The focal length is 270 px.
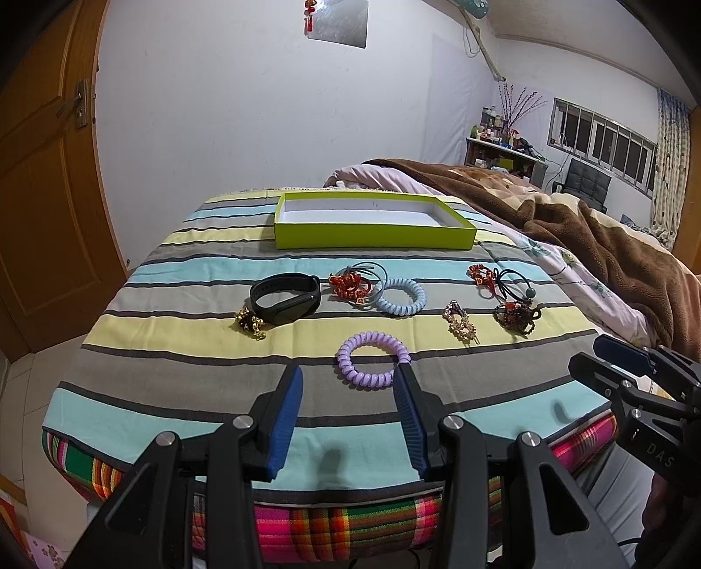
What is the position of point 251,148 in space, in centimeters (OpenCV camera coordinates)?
(-48.0, -77.1, 114.7)

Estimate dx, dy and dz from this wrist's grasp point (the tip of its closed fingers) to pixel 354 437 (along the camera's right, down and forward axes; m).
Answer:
(0.005, 0.046, 0.015)

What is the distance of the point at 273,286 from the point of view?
0.833ft

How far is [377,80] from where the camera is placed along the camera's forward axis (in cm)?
126.1

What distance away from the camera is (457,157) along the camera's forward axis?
82.15 inches

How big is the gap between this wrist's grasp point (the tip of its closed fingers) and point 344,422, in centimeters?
4.6

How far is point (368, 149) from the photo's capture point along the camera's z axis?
154.4cm

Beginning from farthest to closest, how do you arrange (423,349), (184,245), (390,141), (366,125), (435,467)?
(390,141) > (366,125) > (184,245) > (423,349) > (435,467)

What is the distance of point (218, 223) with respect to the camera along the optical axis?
1.294ft

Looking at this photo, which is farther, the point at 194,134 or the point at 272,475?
the point at 194,134

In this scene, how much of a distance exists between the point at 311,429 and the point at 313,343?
0.075 m

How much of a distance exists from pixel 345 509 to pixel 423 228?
0.316 metres

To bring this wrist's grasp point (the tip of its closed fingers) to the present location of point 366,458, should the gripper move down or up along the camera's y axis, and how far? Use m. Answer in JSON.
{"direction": "down", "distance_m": 0.055}

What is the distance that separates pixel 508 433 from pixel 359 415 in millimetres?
106

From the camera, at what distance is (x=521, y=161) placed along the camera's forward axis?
1.863m

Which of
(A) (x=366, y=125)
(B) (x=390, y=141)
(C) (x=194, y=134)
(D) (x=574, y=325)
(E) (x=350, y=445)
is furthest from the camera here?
(B) (x=390, y=141)

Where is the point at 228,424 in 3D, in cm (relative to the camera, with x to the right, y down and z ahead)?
(-3.7, 3.9, 7.3)

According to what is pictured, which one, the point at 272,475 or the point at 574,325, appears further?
the point at 574,325

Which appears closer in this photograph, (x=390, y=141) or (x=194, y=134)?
(x=194, y=134)

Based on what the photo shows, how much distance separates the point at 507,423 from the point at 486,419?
1.7 centimetres

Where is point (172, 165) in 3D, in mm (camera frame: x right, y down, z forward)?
(-818, -638, 953)

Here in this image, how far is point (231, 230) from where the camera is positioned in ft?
1.217

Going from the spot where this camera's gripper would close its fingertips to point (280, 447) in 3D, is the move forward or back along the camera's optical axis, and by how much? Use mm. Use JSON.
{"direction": "back", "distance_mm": 55}

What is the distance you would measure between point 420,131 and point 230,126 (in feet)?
4.542

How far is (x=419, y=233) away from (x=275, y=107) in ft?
4.108

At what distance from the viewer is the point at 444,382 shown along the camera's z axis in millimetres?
181

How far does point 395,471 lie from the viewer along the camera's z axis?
0.128m
